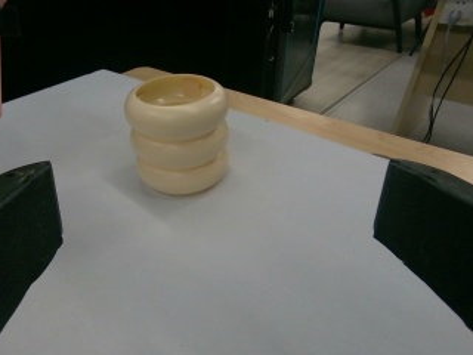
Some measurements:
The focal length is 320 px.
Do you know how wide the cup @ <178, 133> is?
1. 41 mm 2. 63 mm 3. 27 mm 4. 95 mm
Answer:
4. 95 mm
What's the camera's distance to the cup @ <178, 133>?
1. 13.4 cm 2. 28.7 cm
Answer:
2. 28.7 cm
